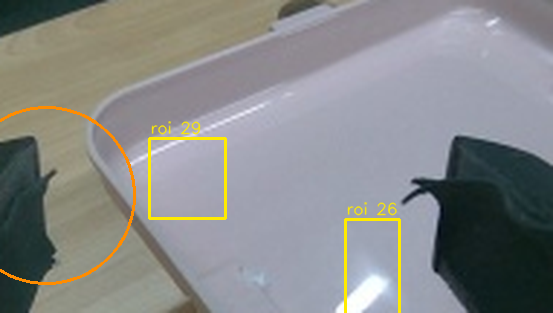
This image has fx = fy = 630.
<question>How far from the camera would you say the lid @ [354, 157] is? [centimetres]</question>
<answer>24.3 cm.</answer>
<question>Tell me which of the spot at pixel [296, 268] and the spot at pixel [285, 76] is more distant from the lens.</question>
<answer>The spot at pixel [285, 76].</answer>
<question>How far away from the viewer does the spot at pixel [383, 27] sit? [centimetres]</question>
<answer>28.4 cm.</answer>
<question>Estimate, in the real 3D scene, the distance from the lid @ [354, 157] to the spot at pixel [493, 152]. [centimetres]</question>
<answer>14.2 cm.</answer>
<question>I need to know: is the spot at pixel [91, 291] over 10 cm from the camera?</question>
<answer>Yes.</answer>
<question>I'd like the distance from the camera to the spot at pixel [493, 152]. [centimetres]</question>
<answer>10.1 cm.</answer>
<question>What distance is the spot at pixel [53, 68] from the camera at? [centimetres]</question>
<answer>36.7 cm.</answer>
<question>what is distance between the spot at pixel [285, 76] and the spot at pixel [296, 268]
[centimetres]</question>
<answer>8.8 cm.</answer>
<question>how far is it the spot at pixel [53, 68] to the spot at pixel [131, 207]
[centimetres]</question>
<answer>21.0 cm.</answer>
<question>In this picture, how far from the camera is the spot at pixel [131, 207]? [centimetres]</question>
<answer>19.0 cm.</answer>
